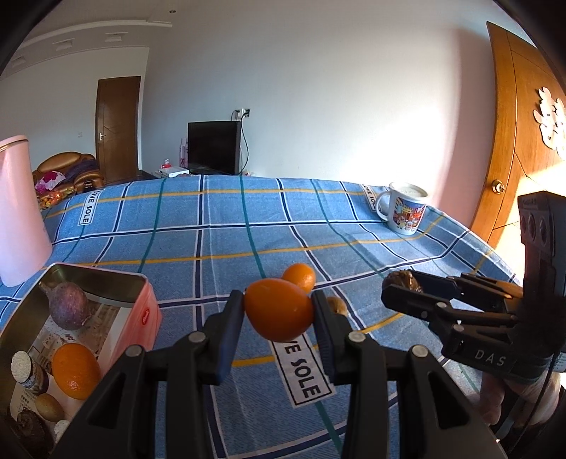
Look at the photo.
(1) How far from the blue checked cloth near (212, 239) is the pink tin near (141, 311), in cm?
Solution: It's about 18.5cm.
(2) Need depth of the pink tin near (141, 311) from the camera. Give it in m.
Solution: Estimated at 0.139m.
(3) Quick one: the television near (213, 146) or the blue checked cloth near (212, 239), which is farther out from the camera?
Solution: The television is further.
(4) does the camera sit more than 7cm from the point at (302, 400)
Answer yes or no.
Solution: yes
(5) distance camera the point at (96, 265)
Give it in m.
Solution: That's 0.222m.
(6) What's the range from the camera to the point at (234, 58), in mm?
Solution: It's roughly 1371mm from the lens.
